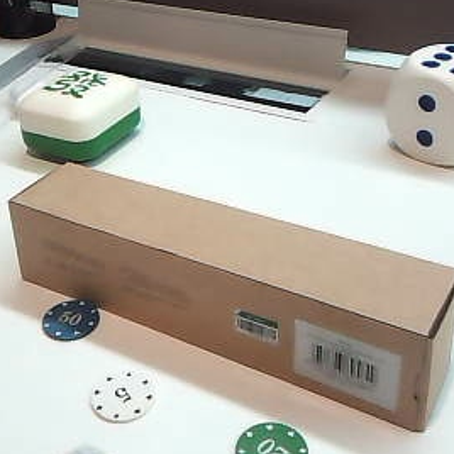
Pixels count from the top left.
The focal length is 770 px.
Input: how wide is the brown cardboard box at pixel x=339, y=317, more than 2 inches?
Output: Yep.
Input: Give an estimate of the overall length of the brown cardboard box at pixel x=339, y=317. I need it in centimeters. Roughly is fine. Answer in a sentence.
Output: The true length of the brown cardboard box at pixel x=339, y=317, not its pixel size, is 29 centimeters.
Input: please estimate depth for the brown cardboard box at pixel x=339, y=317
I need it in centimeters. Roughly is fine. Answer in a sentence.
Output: The distance between the lens and the brown cardboard box at pixel x=339, y=317 is 41 centimeters.
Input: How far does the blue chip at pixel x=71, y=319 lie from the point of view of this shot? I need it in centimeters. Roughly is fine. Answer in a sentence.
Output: The distance between the lens and the blue chip at pixel x=71, y=319 is 52 centimeters.
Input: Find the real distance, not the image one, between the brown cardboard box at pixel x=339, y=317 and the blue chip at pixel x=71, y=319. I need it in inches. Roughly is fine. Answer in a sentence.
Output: From the brown cardboard box at pixel x=339, y=317 to the blue chip at pixel x=71, y=319 it is 7 inches.
